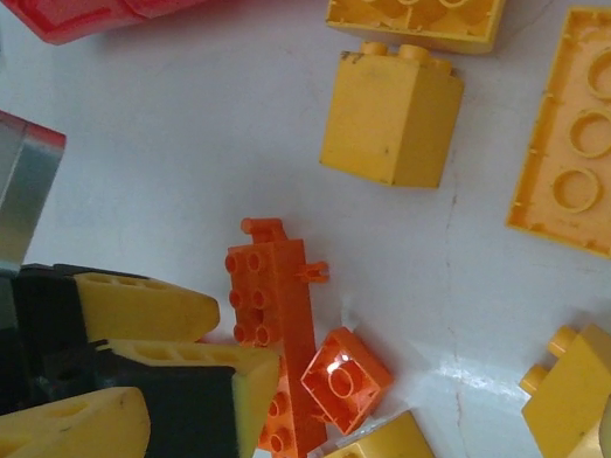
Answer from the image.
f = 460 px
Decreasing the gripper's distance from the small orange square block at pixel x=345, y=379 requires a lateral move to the left.
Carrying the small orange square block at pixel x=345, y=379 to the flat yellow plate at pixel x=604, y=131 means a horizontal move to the right in the frame.
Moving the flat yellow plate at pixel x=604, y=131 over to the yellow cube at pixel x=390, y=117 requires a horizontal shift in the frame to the left.
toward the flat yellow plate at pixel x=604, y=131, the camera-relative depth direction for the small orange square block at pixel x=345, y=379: closer
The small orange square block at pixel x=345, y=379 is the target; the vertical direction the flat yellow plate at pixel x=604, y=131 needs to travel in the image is down.
